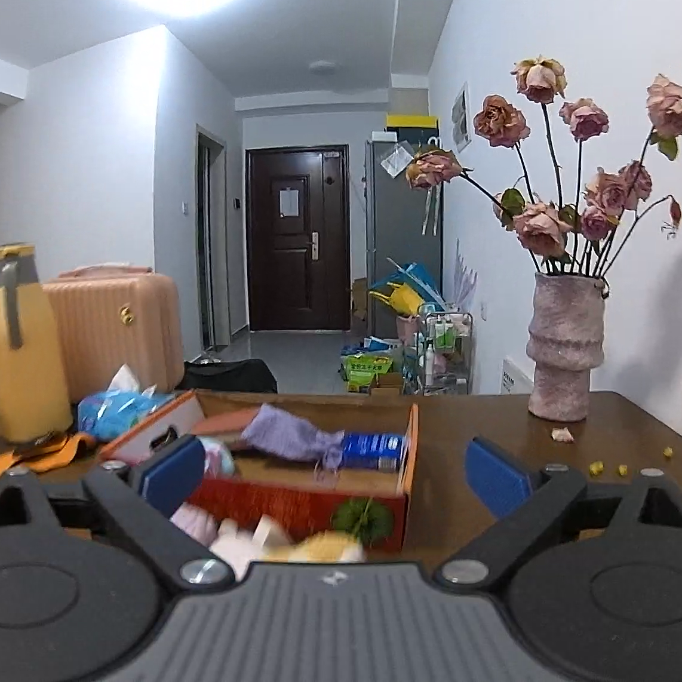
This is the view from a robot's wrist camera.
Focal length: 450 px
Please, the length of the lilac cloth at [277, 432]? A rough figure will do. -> 124 mm
